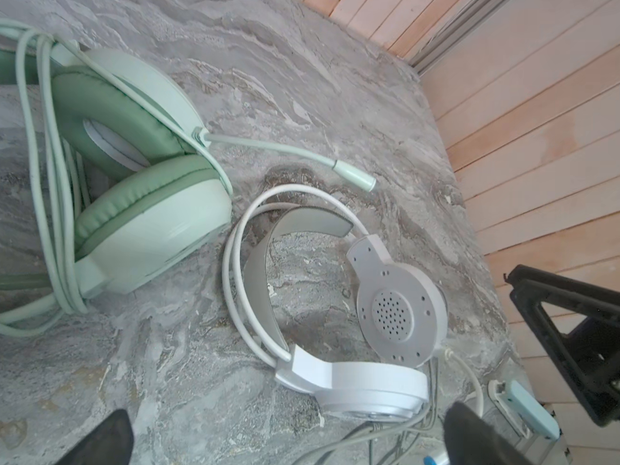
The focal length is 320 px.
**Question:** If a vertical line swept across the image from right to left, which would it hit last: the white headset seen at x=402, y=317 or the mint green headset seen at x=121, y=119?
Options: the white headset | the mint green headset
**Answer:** the mint green headset

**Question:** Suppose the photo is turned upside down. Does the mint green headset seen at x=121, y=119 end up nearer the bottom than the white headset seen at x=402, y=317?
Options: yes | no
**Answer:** yes

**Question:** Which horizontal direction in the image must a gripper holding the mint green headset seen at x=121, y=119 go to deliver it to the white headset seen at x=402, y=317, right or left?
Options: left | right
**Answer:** right

